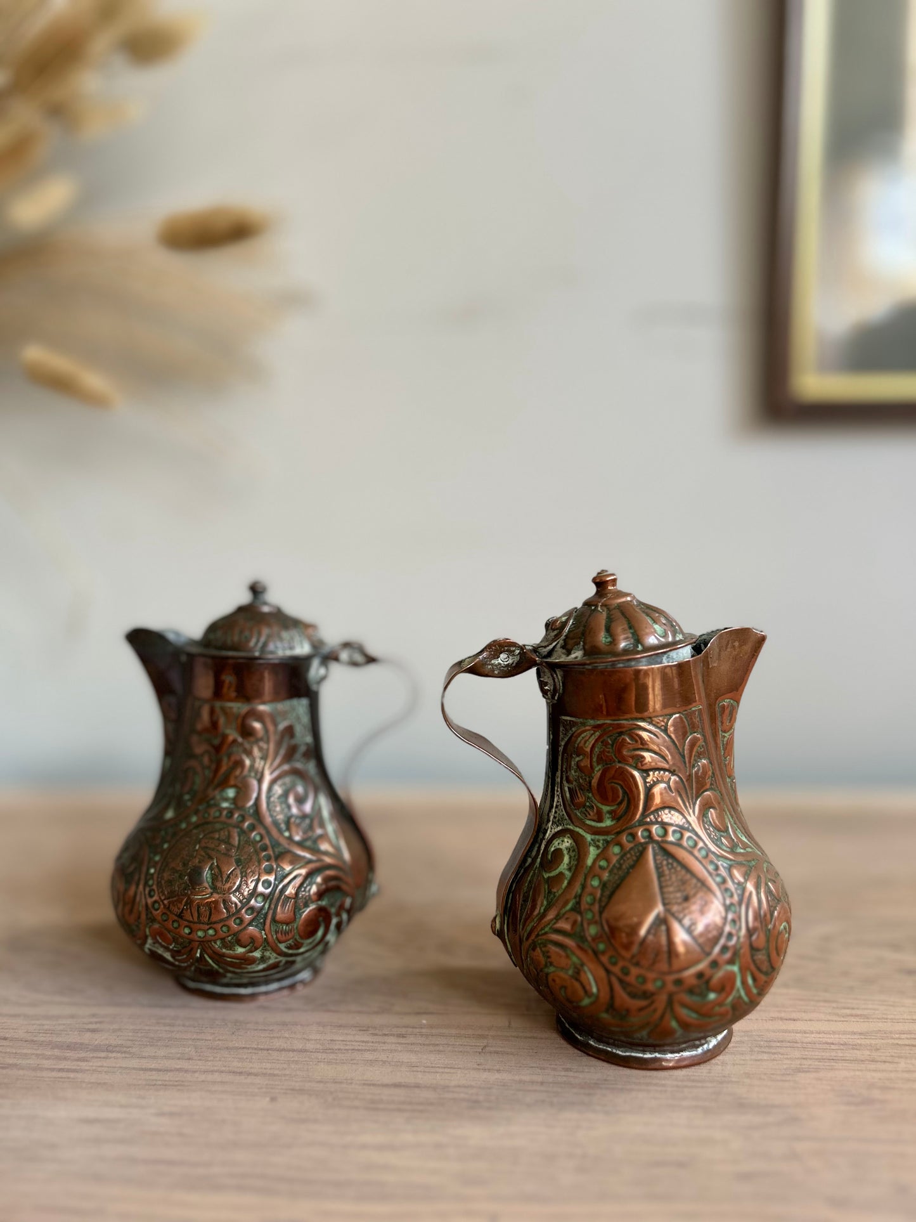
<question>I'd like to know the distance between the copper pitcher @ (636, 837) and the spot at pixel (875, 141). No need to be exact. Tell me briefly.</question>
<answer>approx 29 cm</answer>
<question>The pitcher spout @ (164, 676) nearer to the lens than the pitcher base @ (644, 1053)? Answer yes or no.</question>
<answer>no</answer>
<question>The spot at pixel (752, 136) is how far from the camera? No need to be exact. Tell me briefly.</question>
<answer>40 cm from the camera.</answer>
